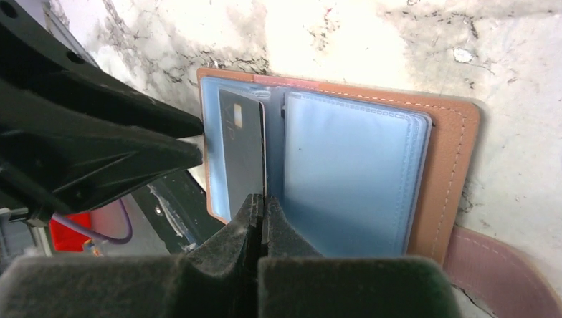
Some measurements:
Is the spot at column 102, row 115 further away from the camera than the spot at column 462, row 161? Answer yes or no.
Yes.
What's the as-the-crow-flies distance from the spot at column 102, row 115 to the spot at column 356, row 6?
15.2 centimeters.
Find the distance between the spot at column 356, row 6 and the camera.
11.1 centimeters.
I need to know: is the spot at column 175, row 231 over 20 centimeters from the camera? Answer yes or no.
Yes.
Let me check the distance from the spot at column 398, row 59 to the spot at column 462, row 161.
3.9 centimeters.
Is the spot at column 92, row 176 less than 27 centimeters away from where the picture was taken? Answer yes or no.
Yes.
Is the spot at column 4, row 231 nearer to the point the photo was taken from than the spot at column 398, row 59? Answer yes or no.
No.
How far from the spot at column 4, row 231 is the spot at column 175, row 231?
252.0 centimeters.
